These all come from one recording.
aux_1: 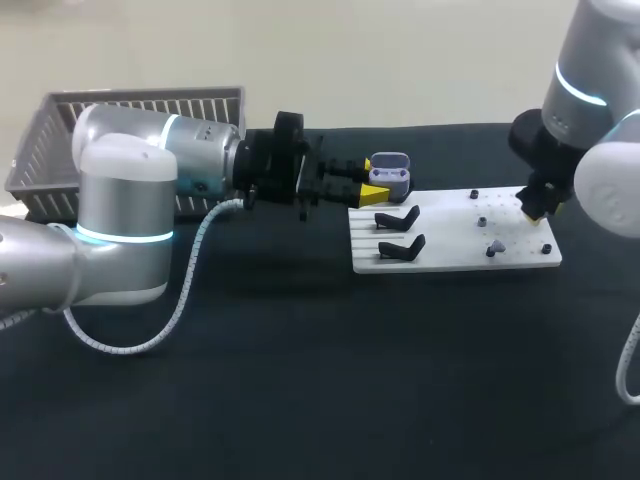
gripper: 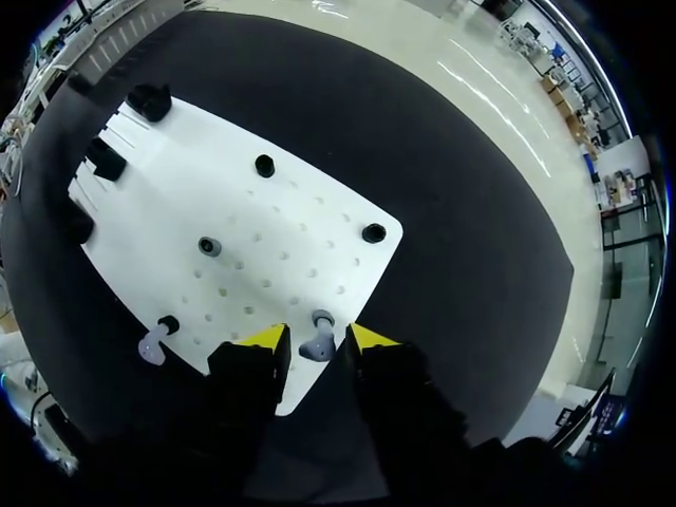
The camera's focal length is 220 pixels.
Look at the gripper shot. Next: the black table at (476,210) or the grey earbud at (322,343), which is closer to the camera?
the grey earbud

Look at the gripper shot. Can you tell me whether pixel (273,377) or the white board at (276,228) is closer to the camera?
pixel (273,377)

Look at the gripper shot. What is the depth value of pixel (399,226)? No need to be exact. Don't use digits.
fifteen centimetres

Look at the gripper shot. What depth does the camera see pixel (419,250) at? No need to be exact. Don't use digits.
fifteen centimetres

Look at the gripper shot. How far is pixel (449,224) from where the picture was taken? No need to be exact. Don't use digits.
sixteen centimetres

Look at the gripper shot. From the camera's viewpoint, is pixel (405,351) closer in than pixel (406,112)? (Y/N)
Y

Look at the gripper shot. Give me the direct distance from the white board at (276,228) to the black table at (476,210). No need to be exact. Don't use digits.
seventeen centimetres

